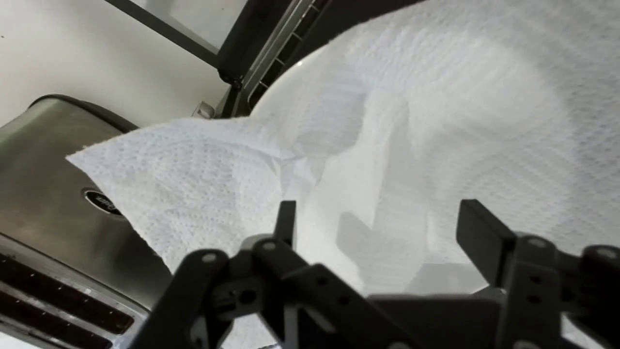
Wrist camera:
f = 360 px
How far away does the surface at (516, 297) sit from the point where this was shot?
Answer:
3.4 in.
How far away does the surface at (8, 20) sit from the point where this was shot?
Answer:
14.2 in.
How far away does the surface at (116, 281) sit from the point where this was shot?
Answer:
12.0 in.
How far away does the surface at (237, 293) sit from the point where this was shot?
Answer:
4.4 in.
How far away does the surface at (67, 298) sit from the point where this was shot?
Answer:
12.9 in.
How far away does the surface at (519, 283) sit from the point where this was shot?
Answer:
3.6 in.
